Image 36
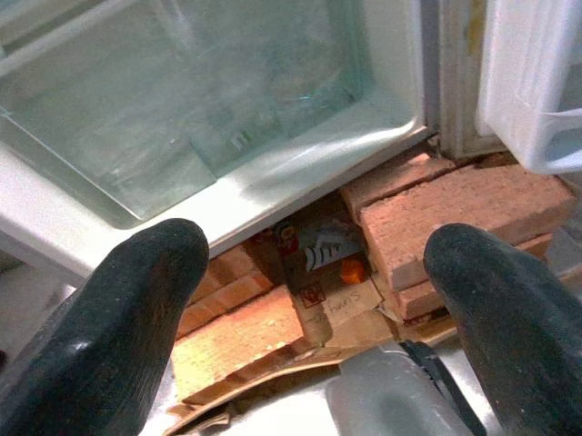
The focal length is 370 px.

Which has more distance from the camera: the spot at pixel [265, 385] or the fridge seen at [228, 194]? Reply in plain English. The spot at pixel [265, 385], by depth.
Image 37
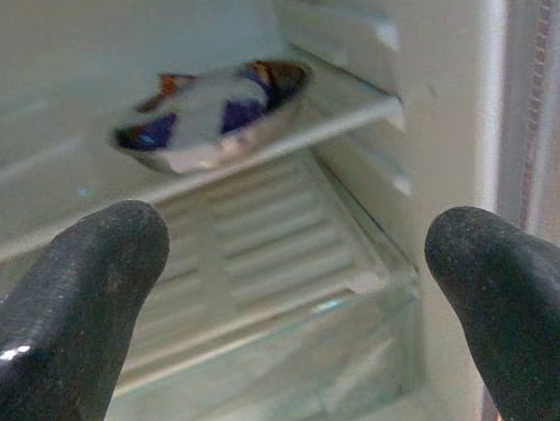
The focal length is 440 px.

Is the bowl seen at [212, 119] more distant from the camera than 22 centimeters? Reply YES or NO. YES.
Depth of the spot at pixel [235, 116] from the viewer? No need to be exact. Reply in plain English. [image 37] The camera is 33 centimeters from the spot at pixel [235, 116].
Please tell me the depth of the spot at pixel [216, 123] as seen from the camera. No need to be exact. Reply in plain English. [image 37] 32 centimeters or so.
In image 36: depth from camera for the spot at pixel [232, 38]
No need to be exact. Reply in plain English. Around 38 centimeters.
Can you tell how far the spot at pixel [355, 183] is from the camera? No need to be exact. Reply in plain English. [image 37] Somewhere near 45 centimeters.
